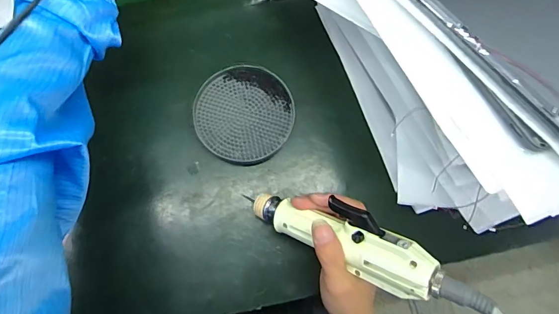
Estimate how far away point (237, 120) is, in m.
0.436
